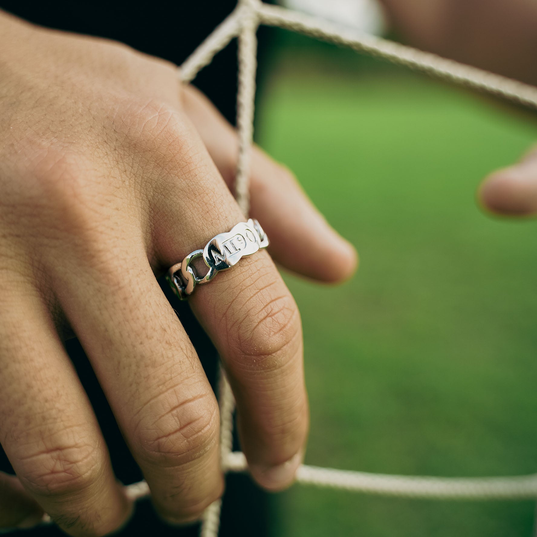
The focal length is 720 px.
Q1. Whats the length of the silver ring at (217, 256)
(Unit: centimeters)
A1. It's 2.1 cm long.

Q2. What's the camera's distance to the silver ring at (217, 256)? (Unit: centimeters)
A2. I'd estimate 13.7 cm.

